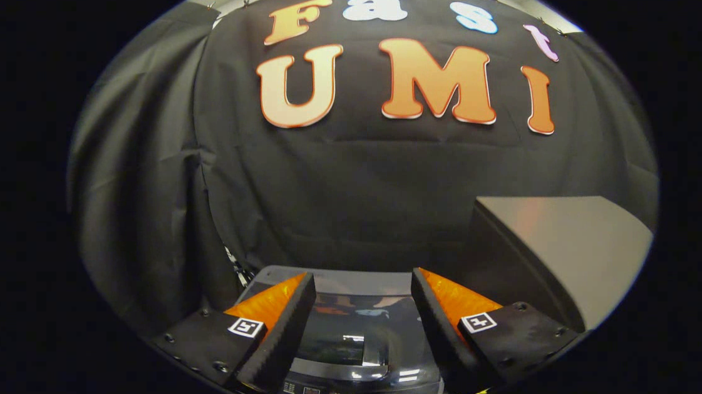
Question: What's the straight distance from the spot at 252,127 over to the booth wall @ 364,199?
Answer: Roughly 48.4 centimeters.

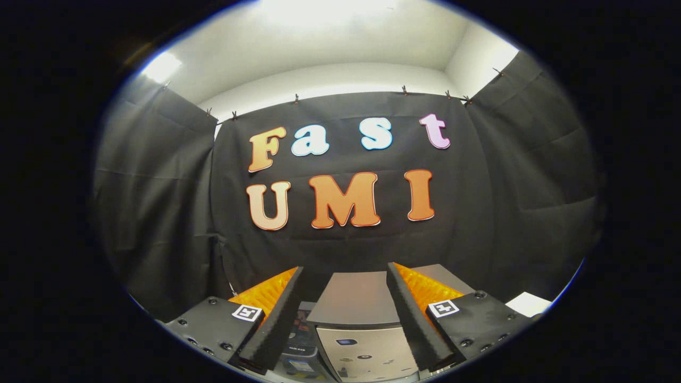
Question: What's the straight distance from the spot at 245,213 over to the spot at 285,109?
Answer: Roughly 87.8 centimeters.

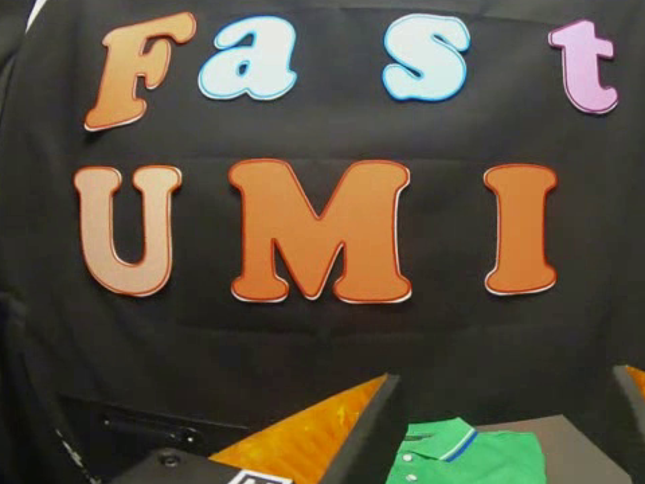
Question: What's the straight distance from the spot at 497,36 over to the spot at 297,54?
Answer: Roughly 52.9 centimeters.

